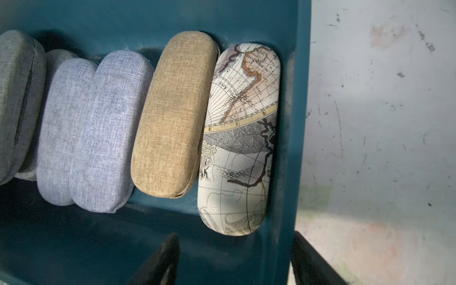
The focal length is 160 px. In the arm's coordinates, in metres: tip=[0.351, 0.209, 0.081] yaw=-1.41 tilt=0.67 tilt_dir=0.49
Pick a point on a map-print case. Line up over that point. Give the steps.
Map-print case: at (241, 138)
Where the gripper would land: (239, 221)
Gap right in the picture ≈ 0.003 m
Gap up in the picture ≈ 0.061 m
Picture right, in the arm's axes = (cos(yaw), sin(yaw)) = (cos(-1.41), sin(-1.41)) = (0.160, -0.987)
Picture up, in the arm's axes = (-sin(yaw), cos(yaw)) = (0.987, 0.160)
Move = gap right × picture right + gap up × picture up = 0.003 × (0.160, -0.987) + 0.061 × (0.987, 0.160) = (0.061, 0.007) m
New position = tip + move = (0.351, 0.209) + (0.061, 0.007) = (0.412, 0.216) m
Length of the move = √(0.061² + 0.007²) = 0.061 m
Lined up already (within 0.02 m)? 0.061 ≥ 0.02, so no
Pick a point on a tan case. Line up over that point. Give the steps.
Tan case: at (172, 110)
Where the gripper would land: (239, 221)
Gap right in the picture ≈ -0.059 m
Gap up in the picture ≈ 0.087 m
Picture right, in the arm's axes = (cos(yaw), sin(yaw)) = (cos(-1.41), sin(-1.41)) = (0.160, -0.987)
Picture up, in the arm's axes = (-sin(yaw), cos(yaw)) = (0.987, 0.160)
Move = gap right × picture right + gap up × picture up = -0.059 × (0.160, -0.987) + 0.087 × (0.987, 0.160) = (0.076, 0.072) m
New position = tip + move = (0.351, 0.209) + (0.076, 0.072) = (0.427, 0.281) m
Length of the move = √(0.076² + 0.072²) = 0.105 m
Lined up already (within 0.02 m)? 0.105 ≥ 0.02, so no
